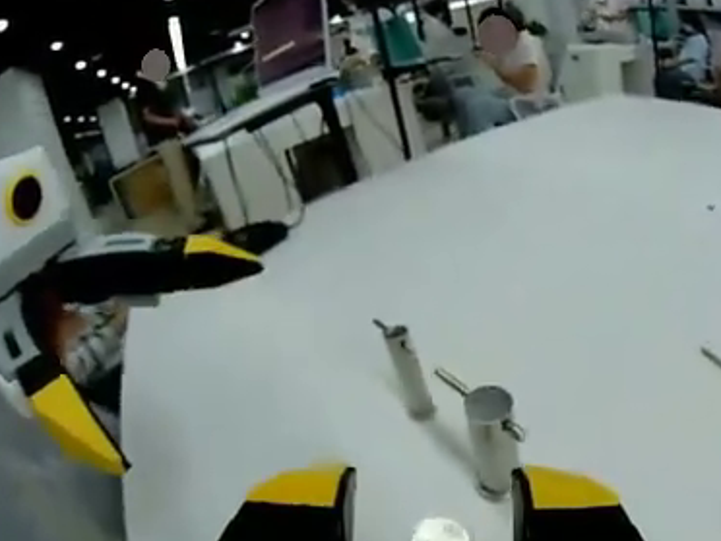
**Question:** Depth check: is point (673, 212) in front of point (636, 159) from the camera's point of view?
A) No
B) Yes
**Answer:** B) Yes

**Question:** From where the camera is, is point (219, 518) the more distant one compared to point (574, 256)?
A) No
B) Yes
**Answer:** A) No

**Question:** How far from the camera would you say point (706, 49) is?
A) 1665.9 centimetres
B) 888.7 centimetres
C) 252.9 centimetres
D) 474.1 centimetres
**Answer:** C) 252.9 centimetres

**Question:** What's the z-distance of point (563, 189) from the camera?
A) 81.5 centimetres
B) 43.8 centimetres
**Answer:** B) 43.8 centimetres

